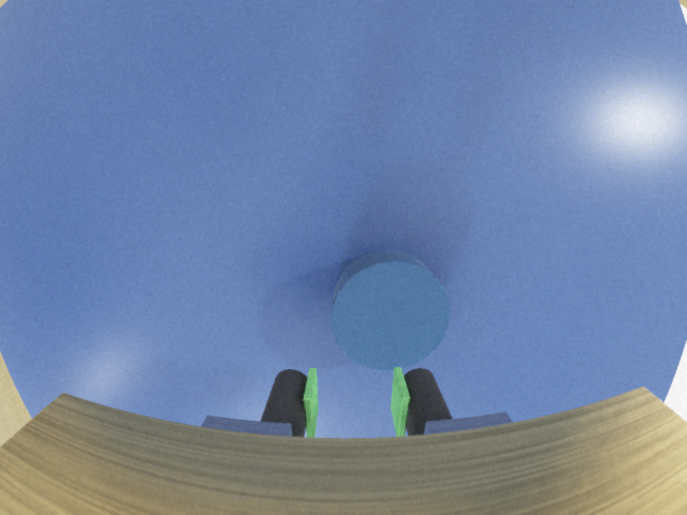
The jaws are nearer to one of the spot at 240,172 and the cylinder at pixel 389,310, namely the cylinder at pixel 389,310.
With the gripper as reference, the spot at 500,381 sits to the right.
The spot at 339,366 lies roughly 5 centimeters from the fingertips.
